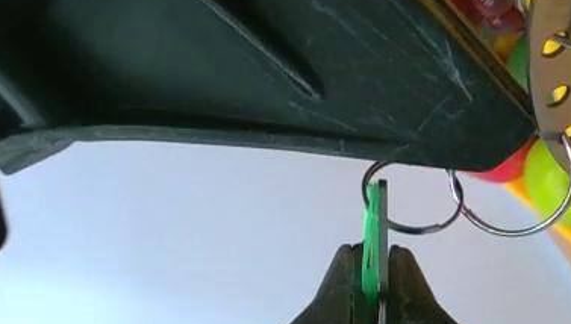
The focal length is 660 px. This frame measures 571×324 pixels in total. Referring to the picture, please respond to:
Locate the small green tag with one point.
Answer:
(373, 223)

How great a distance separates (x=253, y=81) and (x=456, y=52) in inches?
1.39

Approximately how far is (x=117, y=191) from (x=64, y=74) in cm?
67.3

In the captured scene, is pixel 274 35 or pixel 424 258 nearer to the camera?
pixel 274 35

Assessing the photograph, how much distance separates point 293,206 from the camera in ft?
2.462

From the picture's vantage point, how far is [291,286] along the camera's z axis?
0.733m

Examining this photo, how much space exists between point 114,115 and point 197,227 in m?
0.646

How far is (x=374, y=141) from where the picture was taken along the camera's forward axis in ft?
0.367

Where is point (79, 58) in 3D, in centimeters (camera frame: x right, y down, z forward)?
(-3.6, -1.9, 12.5)

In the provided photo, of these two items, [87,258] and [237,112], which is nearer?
[237,112]

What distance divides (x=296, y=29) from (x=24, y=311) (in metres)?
0.737

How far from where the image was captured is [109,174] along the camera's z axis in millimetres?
785

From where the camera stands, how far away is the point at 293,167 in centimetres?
75.9

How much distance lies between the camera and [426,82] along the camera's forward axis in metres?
0.105

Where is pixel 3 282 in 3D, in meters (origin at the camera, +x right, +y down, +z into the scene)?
(-0.307, 0.134, 0.773)

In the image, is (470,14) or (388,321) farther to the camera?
(470,14)

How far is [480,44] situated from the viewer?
0.348 ft

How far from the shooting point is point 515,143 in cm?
10.4
